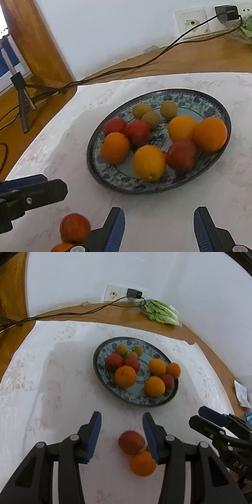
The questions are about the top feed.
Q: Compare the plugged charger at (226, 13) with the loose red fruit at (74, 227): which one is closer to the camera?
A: The loose red fruit, by the look of it.
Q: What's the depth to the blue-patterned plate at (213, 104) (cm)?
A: Looks like 23.7 cm.
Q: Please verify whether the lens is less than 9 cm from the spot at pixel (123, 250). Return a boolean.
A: false
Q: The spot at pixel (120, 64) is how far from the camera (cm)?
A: Somewhere near 55.5 cm.
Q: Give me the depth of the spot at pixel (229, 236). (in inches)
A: I'd estimate 3.0 in.
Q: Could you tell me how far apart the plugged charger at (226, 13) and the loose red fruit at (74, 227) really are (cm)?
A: Estimated: 56.1 cm.
